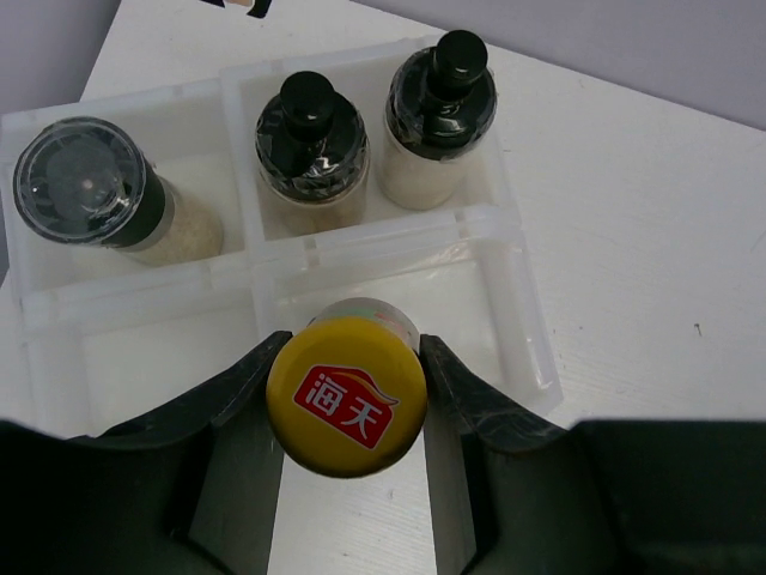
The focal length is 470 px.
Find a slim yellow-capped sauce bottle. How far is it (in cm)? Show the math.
Position in the image: (347, 395)
Edge pixels: (268, 400), (424, 377)
Apparent span = √((424 − 268)² + (400 − 377)²) = 158 px
Real span ≈ 3.4 cm
Distance from the camera = focal length × real span ÷ apparent span = 470 × 3.4 ÷ 158 = 10.1 cm
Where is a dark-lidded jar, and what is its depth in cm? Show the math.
Position in the image: (443, 95)
Edge pixels: (385, 107), (487, 131)
Apparent span = √((487 − 385)² + (131 − 107)²) = 105 px
Real span ≈ 5.7 cm
Distance from the camera = focal length × real span ÷ apparent span = 470 × 5.7 ÷ 105 = 25.5 cm
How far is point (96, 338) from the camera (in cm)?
34.1
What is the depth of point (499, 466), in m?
0.049
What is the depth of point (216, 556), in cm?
8.0
